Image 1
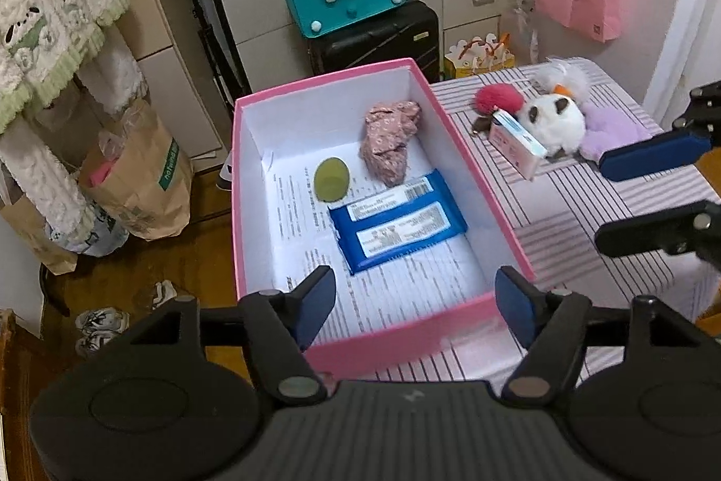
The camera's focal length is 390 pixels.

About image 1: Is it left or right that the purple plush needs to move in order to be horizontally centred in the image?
left
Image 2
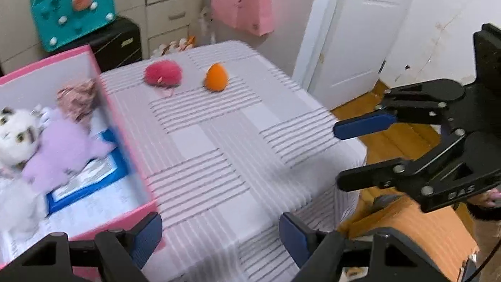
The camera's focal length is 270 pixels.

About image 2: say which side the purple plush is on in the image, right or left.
left
